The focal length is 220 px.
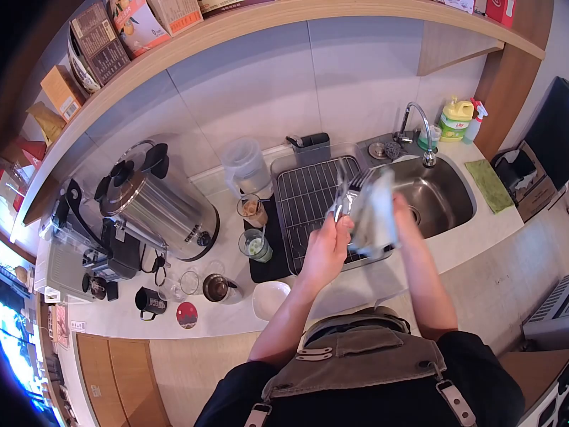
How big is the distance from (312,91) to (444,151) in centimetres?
63.6

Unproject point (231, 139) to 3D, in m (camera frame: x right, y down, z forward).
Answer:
(-0.192, -0.258, 0.723)

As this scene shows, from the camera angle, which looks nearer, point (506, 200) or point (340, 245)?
point (340, 245)

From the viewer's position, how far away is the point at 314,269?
351mm

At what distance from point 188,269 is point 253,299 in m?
0.32

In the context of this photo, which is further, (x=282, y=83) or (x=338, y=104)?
(x=338, y=104)

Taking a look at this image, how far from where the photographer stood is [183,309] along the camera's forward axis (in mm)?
693

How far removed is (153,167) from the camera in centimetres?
47.9

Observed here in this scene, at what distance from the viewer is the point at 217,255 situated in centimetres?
76.5

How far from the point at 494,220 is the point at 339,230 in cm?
73.6

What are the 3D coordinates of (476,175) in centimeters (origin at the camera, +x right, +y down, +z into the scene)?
(81.2, -17.1, 65.9)

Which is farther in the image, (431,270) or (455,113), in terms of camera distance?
(455,113)

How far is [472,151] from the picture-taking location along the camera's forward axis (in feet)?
2.32

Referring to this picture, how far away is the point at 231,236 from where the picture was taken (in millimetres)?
783

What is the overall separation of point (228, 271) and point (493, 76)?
4.319ft

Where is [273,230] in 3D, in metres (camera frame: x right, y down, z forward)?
(-0.038, 0.056, 0.745)

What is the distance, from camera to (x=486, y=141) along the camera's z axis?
0.85m

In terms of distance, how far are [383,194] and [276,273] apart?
49.1 centimetres

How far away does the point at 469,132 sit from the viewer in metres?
0.69

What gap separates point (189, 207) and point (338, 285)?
539 mm

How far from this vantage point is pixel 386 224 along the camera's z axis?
0.34 metres
